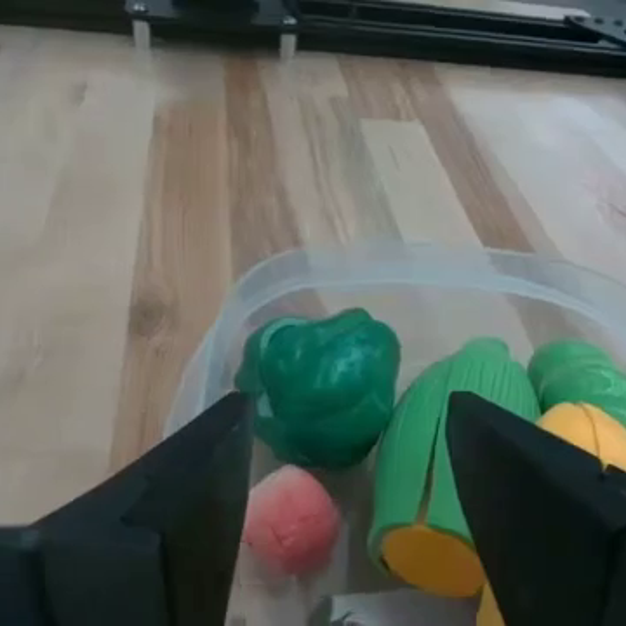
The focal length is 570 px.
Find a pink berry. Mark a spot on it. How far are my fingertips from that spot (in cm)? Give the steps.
Where the fingertips would meet: at (353, 413), depth ≈ 10.9 cm
Pink berry: at (293, 519), depth ≈ 15.2 cm
Ahead = object depth - fingertip depth = 15.2 - 10.9 = 4.3 cm
Right of the fingertips ≈ -1.2 cm
Down from the fingertips ≈ 3.6 cm
Total distance = √(ahead² + right² + down²) = √(4.3² + (-1.2)² + 3.6²) = 5.7 cm
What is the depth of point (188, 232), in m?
0.273
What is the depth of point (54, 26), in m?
0.409
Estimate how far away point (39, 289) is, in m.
0.236
